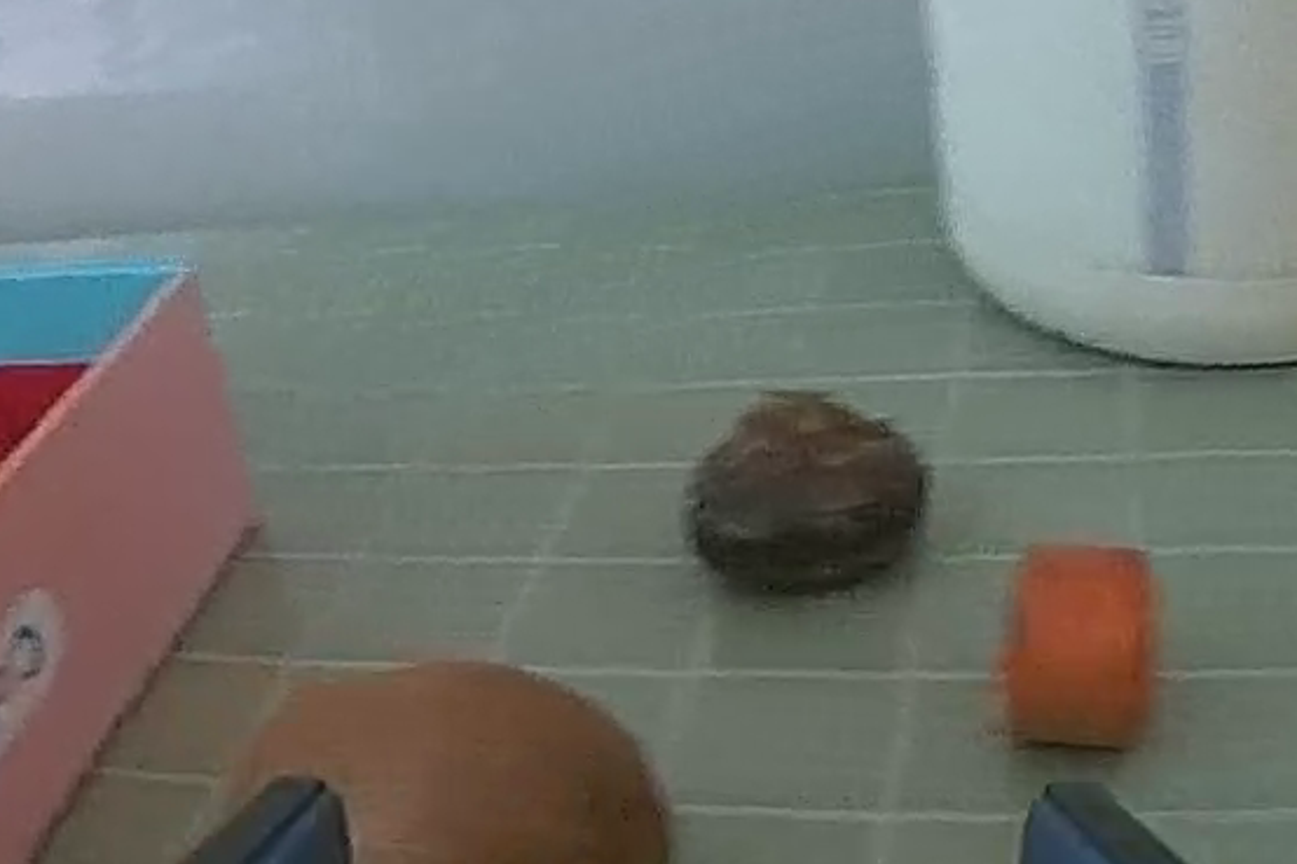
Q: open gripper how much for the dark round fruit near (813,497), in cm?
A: 4.2 cm
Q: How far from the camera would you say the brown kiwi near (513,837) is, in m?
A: 0.211 m.
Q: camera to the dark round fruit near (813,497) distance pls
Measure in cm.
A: I'd estimate 30.1 cm.
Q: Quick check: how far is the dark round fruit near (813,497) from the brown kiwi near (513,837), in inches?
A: It comes to 4.2 in.
